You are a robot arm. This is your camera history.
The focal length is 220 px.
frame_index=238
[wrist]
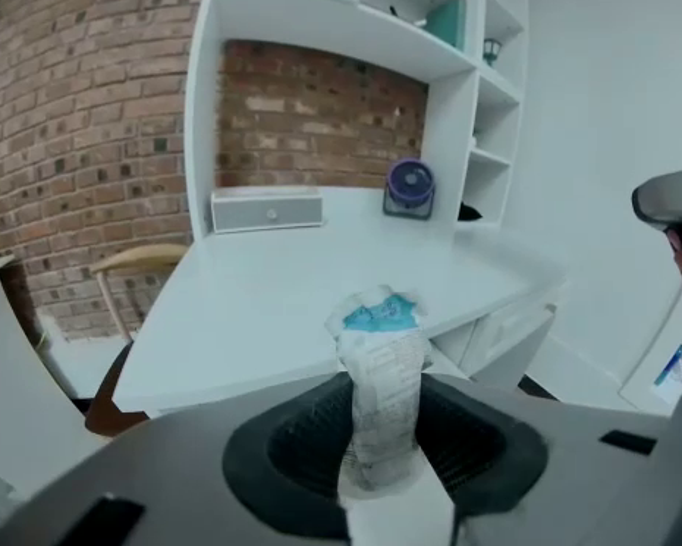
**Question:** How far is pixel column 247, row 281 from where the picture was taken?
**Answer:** 28cm

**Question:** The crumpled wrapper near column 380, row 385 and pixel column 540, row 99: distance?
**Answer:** 119cm

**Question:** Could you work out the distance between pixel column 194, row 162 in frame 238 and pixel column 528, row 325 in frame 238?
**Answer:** 75cm

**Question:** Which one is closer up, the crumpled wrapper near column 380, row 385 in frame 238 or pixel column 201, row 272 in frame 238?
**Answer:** the crumpled wrapper near column 380, row 385 in frame 238

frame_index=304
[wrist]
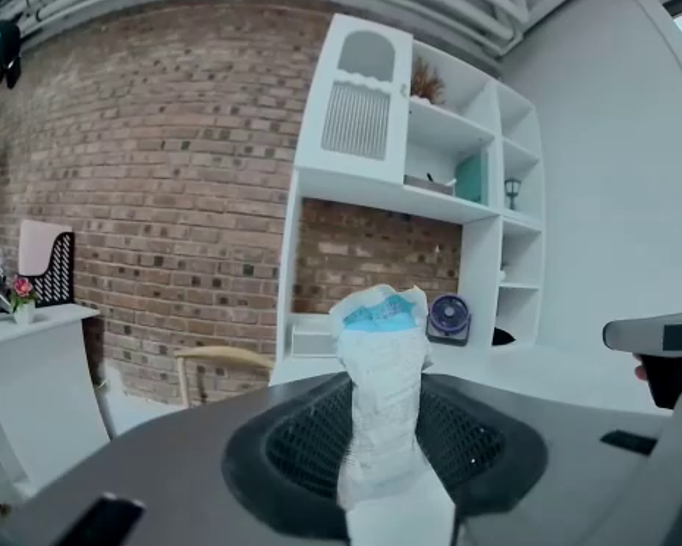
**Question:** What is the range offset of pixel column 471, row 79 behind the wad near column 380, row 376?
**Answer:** 57cm

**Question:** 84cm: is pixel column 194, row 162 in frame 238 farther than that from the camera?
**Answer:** no

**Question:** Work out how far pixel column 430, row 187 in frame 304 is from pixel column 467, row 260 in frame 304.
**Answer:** 37cm

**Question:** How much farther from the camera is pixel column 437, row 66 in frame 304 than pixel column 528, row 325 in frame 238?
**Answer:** 27cm

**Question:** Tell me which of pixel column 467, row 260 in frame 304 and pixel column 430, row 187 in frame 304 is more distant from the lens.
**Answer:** pixel column 467, row 260 in frame 304

